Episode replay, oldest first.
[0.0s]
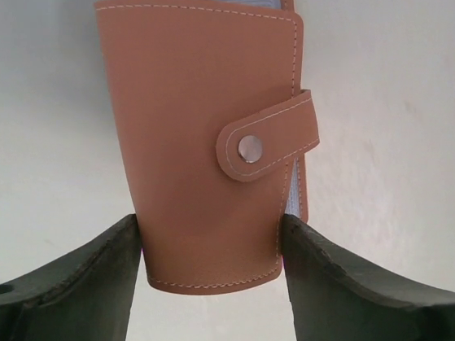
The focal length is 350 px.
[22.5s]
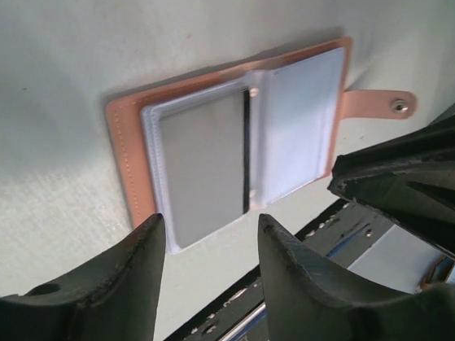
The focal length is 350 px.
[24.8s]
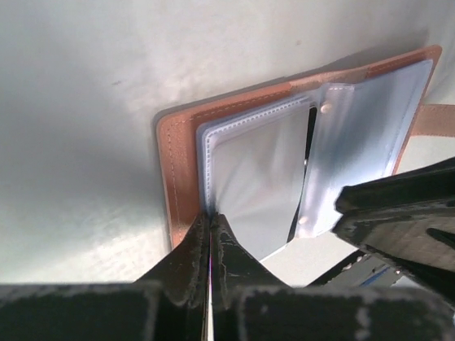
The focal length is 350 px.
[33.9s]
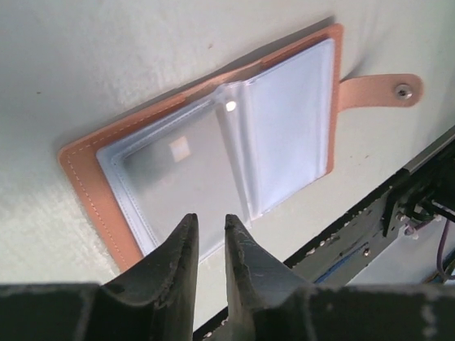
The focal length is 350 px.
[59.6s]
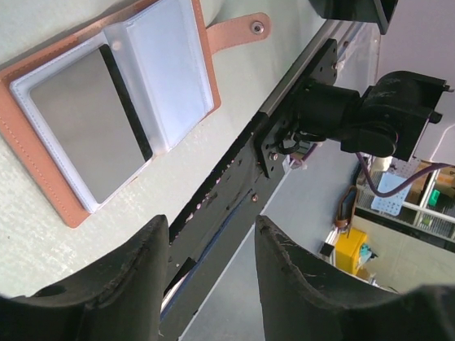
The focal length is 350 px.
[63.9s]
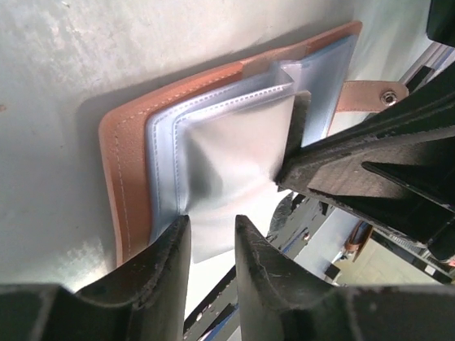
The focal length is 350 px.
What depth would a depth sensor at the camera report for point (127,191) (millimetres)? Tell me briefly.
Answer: About 110 millimetres from the camera.
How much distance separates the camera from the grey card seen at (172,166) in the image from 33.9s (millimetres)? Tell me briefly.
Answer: It's 169 millimetres away.
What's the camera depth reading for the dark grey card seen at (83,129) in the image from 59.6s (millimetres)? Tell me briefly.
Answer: Depth: 198 millimetres.
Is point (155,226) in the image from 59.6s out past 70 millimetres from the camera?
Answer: yes
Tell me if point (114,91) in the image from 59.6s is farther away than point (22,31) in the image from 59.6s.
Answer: yes
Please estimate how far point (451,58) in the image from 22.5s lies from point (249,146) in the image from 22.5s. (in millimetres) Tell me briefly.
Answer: Looks like 250 millimetres.
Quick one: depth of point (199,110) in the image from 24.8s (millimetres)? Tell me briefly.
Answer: The camera is 125 millimetres from point (199,110) in the image from 24.8s.
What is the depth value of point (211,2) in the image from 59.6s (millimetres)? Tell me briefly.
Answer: 268 millimetres.
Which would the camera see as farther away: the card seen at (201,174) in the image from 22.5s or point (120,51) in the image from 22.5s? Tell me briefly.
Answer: The farther one is the card seen at (201,174) in the image from 22.5s.
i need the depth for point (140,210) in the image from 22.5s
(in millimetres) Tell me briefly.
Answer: The camera is 182 millimetres from point (140,210) in the image from 22.5s.
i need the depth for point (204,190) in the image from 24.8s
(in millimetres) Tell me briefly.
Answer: 140 millimetres from the camera.
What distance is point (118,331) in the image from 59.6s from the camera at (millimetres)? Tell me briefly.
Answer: The camera is 67 millimetres from point (118,331) in the image from 59.6s.
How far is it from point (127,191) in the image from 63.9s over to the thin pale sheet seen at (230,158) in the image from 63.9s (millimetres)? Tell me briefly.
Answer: 48 millimetres
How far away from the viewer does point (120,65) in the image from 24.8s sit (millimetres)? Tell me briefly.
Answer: Point (120,65) in the image from 24.8s sits about 101 millimetres away.
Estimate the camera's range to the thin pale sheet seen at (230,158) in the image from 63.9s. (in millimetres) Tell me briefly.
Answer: Around 143 millimetres.
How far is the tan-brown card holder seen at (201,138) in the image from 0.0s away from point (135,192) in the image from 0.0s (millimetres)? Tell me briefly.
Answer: I get 33 millimetres.
